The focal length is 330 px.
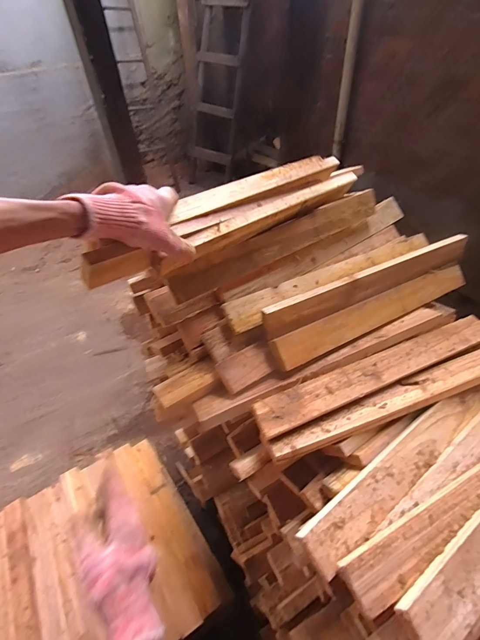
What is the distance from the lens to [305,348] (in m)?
0.521

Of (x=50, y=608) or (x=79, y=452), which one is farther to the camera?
(x=79, y=452)

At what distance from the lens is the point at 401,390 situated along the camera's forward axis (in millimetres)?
530

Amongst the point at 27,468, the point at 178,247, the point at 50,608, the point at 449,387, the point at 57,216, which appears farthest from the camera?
the point at 27,468

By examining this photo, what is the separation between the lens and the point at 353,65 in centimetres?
226.8

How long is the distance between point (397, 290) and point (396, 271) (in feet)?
0.120

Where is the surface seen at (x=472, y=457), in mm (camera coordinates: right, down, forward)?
(339, 201, 475)

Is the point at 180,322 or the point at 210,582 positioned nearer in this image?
the point at 180,322

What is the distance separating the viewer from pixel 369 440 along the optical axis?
49.1 cm

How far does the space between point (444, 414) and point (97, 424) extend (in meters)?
1.411

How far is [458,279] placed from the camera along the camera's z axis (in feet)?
2.259

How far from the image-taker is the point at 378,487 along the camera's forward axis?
1.405ft

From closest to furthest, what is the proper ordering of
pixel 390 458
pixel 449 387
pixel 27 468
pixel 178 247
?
pixel 178 247 < pixel 390 458 < pixel 449 387 < pixel 27 468

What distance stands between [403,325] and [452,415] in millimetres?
168

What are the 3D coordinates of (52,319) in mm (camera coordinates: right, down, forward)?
(-1105, -4, 1924)

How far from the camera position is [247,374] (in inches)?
19.74

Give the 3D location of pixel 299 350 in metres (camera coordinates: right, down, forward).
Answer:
(0.094, 0.048, 0.513)

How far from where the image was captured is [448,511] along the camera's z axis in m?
0.395

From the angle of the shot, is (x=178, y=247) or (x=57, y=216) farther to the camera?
(x=178, y=247)

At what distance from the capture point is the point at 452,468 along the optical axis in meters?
0.458

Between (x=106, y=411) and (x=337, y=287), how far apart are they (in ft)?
4.436

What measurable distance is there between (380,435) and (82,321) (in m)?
1.838

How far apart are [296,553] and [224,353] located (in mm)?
301
